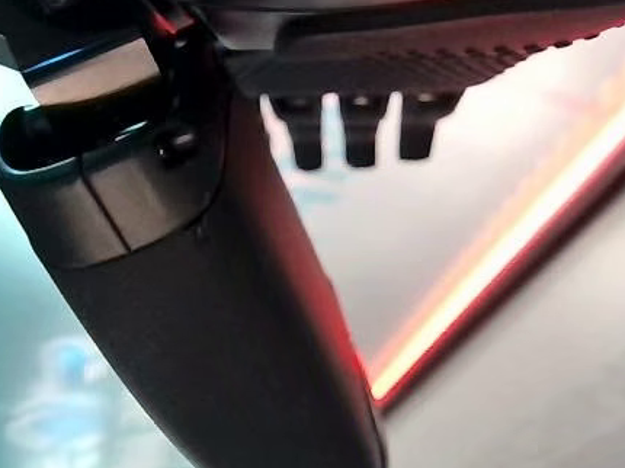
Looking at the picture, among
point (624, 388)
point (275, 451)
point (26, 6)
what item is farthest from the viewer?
point (624, 388)

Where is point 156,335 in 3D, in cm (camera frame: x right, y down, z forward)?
(-2.4, 1.5, 6.7)

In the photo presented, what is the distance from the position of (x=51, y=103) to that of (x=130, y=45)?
1.3cm

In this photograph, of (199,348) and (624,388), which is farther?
(624,388)

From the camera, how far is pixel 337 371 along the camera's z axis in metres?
0.078

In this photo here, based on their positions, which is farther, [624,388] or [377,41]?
[624,388]

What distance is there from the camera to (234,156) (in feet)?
0.209

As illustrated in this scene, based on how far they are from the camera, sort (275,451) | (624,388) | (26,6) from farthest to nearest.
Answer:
(624,388) → (275,451) → (26,6)

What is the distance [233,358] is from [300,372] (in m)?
0.012

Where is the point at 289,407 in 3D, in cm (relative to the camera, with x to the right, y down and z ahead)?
(-0.4, 3.0, 7.6)

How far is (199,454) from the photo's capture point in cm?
7.6

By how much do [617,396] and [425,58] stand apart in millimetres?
791

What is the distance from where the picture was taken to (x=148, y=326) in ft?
0.217

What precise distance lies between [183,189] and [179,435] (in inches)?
1.70

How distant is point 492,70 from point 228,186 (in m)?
0.045

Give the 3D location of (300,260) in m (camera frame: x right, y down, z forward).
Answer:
(-0.002, 0.005, 0.075)

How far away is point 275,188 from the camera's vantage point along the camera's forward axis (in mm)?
74

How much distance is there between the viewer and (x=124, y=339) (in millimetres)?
66

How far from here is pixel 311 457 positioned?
0.263ft

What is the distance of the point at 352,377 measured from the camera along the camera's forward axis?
8.3 centimetres

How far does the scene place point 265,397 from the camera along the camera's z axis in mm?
74
